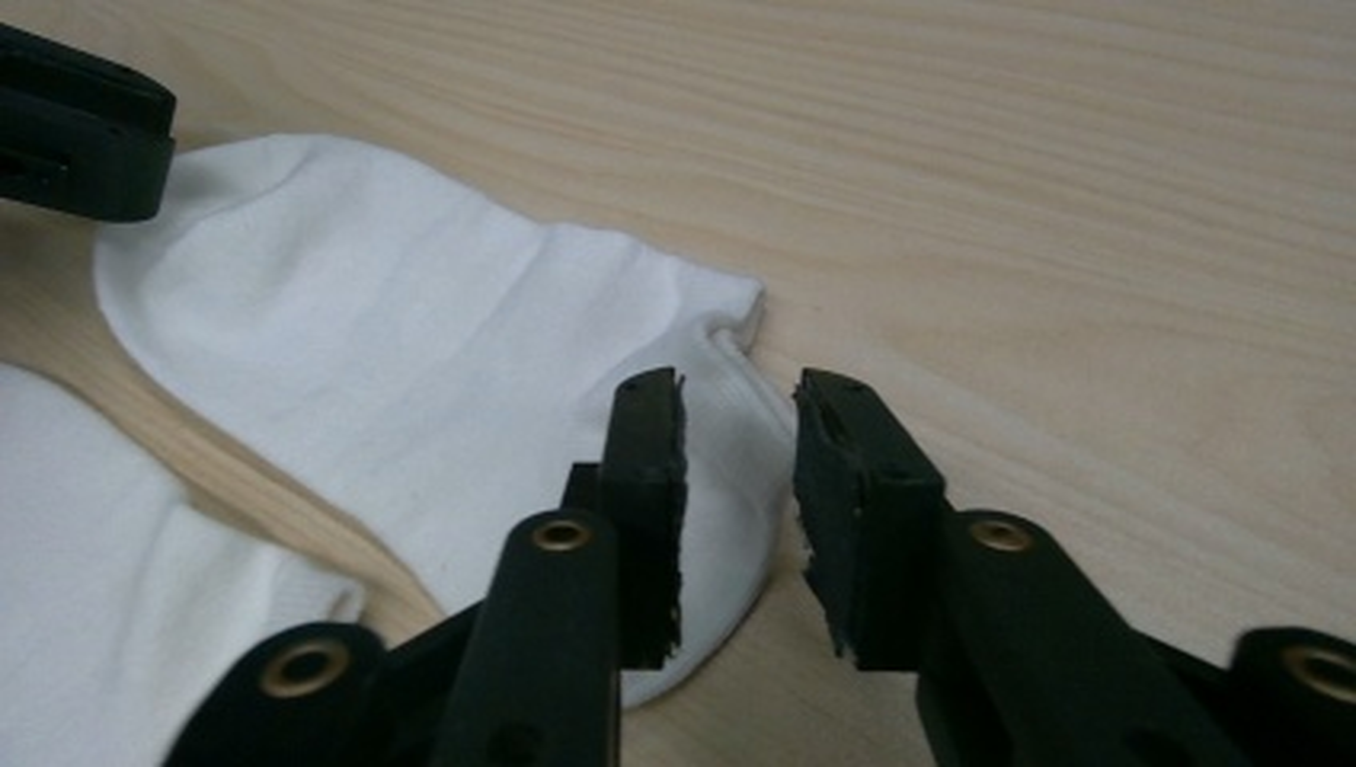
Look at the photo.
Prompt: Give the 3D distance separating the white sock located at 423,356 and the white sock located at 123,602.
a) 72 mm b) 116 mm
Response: a) 72 mm

